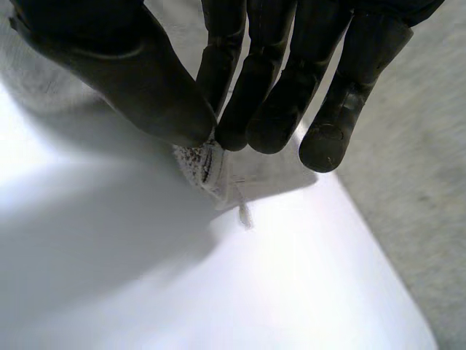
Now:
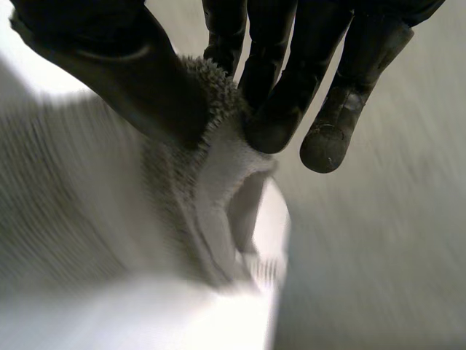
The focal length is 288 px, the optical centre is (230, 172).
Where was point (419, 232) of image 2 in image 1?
out of view
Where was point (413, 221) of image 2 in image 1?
out of view
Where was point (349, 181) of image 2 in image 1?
out of view
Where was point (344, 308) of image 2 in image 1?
out of view
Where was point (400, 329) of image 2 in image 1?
out of view
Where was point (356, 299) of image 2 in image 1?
out of view
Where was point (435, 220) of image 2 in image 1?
out of view
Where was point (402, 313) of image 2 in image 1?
out of view
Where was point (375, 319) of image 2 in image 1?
out of view
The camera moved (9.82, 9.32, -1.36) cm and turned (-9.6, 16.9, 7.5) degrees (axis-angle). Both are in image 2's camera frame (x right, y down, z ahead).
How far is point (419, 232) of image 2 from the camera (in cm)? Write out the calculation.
Match in image 1: out of view, so can't triangulate
Depth by eye ~ 59.7 cm
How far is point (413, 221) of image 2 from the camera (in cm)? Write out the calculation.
Match in image 1: out of view, so can't triangulate
Depth by eye ~ 59.1 cm
